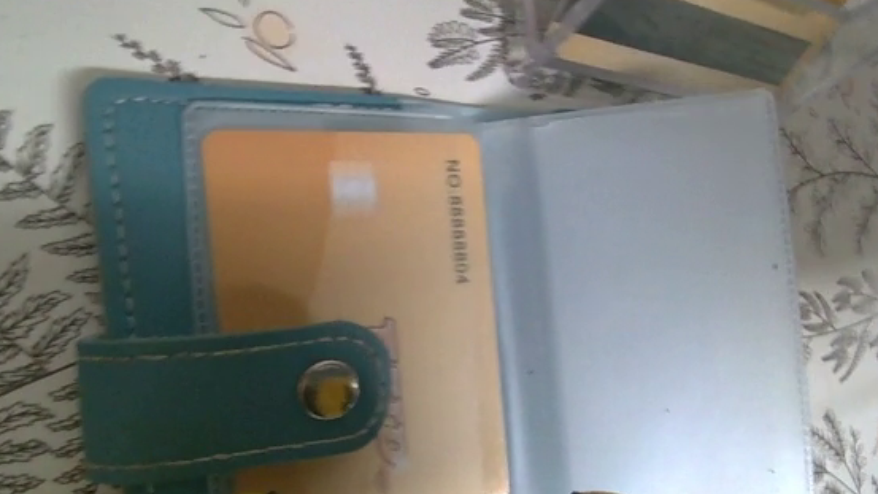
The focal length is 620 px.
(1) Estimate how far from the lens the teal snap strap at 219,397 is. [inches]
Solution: 4 inches or so.
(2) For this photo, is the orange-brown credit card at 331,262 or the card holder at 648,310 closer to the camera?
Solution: That's the orange-brown credit card.
